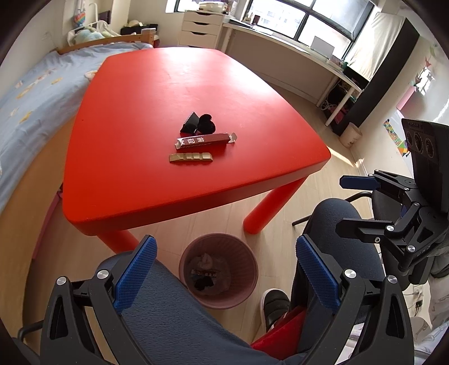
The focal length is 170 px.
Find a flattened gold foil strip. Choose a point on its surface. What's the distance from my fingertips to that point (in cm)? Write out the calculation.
Where the fingertips would meet: at (226, 235), depth ≈ 13.1 cm
Flattened gold foil strip: at (191, 158), depth ≈ 22.7 cm
Forward = object depth - fingertip depth = 22.7 - 13.1 = 9.6 cm
Right of the fingertips ≈ -4.7 cm
Down from the fingertips ≈ -7.8 cm
Total distance = sqrt(forward^2 + right^2 + down^2) = sqrt(9.6^2 + (-4.7)^2 + (-7.8)^2) = 13.2 cm
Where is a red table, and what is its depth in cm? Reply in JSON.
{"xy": [126, 174], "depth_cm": 19.4}
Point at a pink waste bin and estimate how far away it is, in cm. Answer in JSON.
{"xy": [219, 292], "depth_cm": 52.8}
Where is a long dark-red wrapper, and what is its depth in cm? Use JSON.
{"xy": [203, 141], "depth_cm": 23.7}
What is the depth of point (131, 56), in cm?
42.9
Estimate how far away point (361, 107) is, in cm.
120.4
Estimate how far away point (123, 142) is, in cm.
21.8
